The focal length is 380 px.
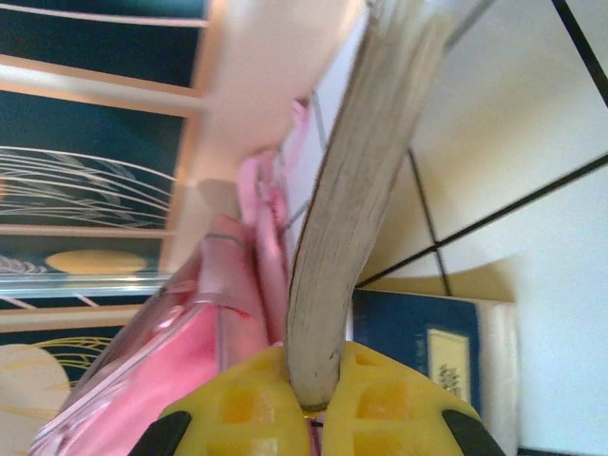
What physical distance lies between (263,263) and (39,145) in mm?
273

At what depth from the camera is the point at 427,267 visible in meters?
0.214

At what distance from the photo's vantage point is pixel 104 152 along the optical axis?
0.422m

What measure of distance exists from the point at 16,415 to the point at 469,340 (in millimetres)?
874

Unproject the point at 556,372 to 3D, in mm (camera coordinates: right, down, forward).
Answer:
(100, 56, 147)

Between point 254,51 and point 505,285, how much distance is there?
0.869 feet

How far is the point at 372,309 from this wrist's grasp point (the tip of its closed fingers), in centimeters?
15.7

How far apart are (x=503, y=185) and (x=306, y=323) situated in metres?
0.140

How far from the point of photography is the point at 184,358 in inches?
13.47

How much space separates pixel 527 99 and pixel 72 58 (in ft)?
1.078

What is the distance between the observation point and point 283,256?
0.417 metres

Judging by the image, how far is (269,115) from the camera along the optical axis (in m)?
0.392

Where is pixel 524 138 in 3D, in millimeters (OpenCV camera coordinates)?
(96, -41, 162)

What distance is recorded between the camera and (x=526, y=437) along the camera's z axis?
0.157 meters

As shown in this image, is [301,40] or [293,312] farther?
[301,40]

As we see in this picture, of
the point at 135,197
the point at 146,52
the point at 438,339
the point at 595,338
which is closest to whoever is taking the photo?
the point at 595,338

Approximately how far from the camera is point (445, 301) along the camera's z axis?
7.18 inches

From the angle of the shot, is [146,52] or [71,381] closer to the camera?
[146,52]

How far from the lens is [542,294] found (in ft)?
0.500

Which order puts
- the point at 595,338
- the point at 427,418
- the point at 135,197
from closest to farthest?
the point at 427,418 < the point at 595,338 < the point at 135,197

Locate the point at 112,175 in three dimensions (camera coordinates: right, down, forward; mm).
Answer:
(-240, -71, 468)

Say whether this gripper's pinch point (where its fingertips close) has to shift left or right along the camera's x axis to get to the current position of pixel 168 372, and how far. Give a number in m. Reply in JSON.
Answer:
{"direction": "left", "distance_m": 0.123}

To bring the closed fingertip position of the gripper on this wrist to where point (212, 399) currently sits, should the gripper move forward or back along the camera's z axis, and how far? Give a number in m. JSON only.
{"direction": "back", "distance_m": 0.026}

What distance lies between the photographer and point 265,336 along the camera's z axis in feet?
1.232

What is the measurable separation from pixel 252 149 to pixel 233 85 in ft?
0.343

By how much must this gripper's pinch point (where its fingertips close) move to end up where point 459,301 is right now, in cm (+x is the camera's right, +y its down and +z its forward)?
(7.0, -0.2, 7.9)

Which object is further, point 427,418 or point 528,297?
point 528,297
